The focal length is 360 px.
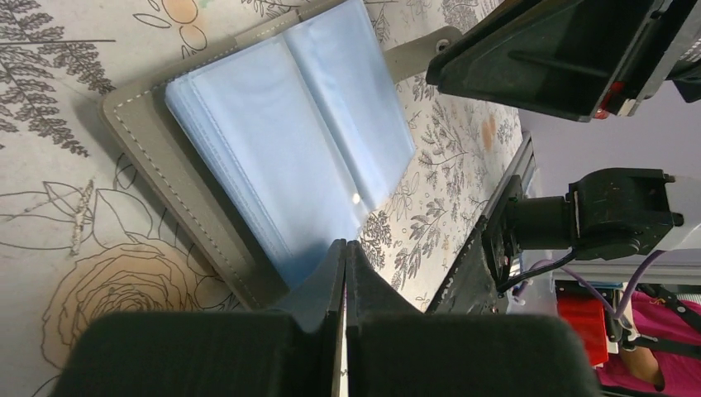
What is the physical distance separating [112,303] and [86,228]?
0.069 ft

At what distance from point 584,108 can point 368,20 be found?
121 millimetres

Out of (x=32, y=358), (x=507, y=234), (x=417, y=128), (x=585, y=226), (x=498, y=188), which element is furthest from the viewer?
(x=498, y=188)

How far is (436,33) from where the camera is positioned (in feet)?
0.681

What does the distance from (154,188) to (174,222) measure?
0.013m

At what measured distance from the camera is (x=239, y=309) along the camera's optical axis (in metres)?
0.125

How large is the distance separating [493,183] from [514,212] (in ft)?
0.139

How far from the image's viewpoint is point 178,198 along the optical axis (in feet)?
0.344

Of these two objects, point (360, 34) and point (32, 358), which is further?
point (360, 34)

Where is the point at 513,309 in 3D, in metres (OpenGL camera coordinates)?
(0.197, -0.131, -0.431)

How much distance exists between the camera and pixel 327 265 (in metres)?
0.111

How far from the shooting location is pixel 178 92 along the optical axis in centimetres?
9.6

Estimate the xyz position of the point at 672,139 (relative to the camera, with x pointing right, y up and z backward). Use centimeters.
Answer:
(52.2, 10.3, -57.4)

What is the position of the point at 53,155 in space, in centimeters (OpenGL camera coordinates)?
(-7.4, 1.2, -8.7)

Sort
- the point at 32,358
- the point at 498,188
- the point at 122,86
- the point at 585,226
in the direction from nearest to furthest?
the point at 32,358 → the point at 122,86 → the point at 585,226 → the point at 498,188

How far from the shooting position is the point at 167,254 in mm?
107

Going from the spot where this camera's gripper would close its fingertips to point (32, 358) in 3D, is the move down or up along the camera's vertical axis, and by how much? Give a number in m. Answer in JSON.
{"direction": "down", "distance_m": 0.017}

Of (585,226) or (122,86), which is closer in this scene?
(122,86)

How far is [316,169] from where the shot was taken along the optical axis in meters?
0.150

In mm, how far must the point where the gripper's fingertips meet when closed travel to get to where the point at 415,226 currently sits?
106

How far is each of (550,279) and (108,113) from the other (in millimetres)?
795

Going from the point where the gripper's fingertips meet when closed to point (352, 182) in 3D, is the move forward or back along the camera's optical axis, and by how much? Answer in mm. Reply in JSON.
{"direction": "forward", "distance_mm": 26}

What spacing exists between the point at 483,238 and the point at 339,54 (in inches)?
10.30

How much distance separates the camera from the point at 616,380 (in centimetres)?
139.7

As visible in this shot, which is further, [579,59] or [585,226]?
[585,226]

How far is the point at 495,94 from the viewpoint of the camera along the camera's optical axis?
0.586 ft

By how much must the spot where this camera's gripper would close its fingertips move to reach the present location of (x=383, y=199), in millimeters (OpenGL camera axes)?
(19, 20, -42)
